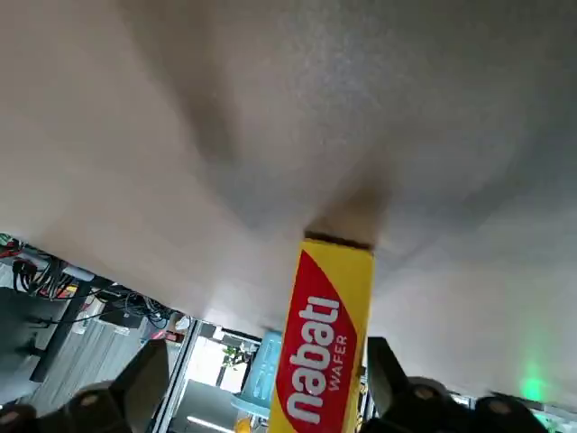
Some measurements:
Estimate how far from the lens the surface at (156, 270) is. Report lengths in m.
about 0.446 m
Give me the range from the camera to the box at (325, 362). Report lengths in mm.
about 141 mm
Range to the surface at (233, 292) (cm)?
about 43.4 cm
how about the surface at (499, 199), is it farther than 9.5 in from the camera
no
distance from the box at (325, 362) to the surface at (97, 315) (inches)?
about 52.1 in
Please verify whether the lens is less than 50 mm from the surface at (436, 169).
no
